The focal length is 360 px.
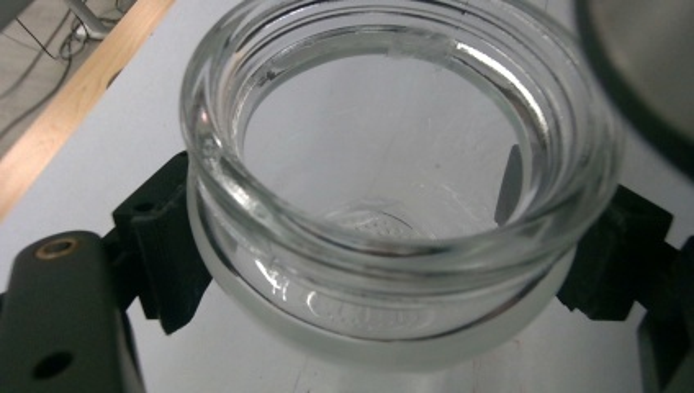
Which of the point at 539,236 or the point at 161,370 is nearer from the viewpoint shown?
the point at 539,236

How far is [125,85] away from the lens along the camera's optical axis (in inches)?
14.14

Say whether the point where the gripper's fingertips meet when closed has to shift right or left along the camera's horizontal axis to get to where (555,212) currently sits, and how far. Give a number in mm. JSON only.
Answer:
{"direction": "right", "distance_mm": 40}

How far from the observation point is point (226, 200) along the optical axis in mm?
78

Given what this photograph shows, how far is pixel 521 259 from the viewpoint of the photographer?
0.073m

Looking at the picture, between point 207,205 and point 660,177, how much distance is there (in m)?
0.259

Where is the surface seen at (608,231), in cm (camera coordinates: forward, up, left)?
(7.4, -0.7, -5.4)

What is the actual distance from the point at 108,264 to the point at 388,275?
5.4 centimetres

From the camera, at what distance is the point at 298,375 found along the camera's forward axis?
0.666ft

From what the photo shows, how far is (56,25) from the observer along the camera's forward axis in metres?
1.510

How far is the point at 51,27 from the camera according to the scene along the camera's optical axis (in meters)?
1.513

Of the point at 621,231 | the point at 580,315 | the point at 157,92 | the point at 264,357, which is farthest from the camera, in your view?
the point at 157,92

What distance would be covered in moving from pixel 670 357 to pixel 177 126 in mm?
341

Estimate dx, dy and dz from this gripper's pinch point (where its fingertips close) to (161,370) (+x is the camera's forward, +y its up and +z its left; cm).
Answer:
(11.3, -11.4, 12.1)

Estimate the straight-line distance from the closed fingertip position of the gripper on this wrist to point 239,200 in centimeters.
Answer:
4.2

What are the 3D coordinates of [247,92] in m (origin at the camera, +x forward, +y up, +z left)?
(0.126, 0.037, 0.035)

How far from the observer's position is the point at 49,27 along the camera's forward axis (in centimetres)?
151.5

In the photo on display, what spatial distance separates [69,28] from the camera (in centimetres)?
148.8

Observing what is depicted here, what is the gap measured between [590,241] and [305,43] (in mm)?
113

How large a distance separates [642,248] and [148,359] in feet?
0.852

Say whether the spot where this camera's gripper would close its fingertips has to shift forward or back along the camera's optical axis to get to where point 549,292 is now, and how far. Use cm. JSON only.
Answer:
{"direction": "back", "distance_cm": 2.7}

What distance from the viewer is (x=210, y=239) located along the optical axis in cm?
8.2

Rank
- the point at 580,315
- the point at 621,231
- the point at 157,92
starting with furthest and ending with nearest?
the point at 157,92, the point at 580,315, the point at 621,231

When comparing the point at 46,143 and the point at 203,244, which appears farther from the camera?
the point at 46,143

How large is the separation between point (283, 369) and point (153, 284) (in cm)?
15.3

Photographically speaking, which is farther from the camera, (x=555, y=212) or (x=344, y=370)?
(x=344, y=370)

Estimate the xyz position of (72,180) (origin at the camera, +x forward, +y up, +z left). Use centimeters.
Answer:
(31.2, 1.4, 24.3)
